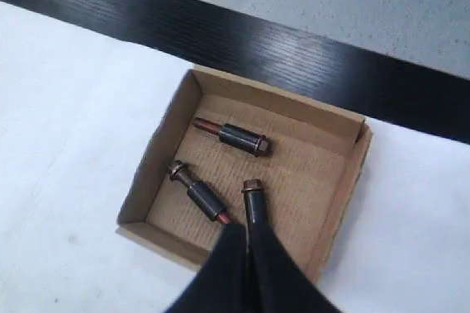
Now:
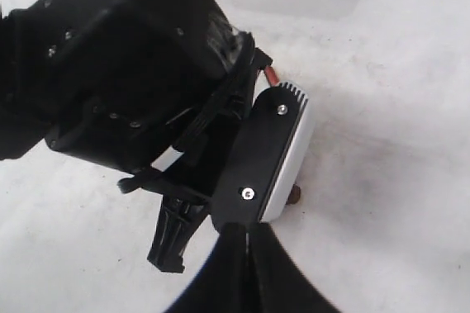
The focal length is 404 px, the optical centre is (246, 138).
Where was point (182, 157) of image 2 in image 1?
out of view
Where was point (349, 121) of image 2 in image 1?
out of view
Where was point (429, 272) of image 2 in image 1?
out of view
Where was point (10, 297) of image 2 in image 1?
out of view
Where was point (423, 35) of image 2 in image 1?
out of view
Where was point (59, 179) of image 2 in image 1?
out of view
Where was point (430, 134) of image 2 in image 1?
out of view
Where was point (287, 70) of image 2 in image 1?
out of view
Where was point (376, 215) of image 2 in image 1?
out of view
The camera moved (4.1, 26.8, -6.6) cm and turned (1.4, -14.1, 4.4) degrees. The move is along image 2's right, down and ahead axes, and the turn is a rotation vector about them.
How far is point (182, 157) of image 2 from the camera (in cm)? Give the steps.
Same point in image 1: out of view, so can't triangulate
Depth by eye ≈ 23.5 cm
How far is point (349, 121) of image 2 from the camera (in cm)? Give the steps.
Same point in image 1: out of view, so can't triangulate
Depth by eye ≈ 33.6 cm
